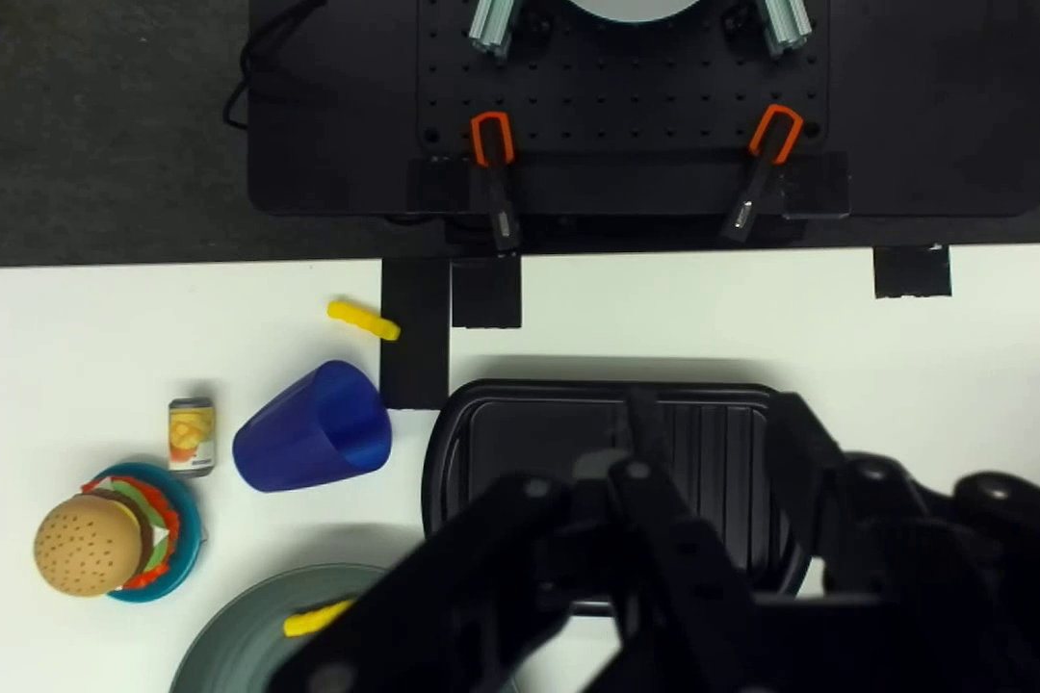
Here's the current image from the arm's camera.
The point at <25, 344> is 0 millimetres above the work surface.
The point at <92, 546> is 57 millimetres above the work surface.
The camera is 486 millimetres above the work surface.
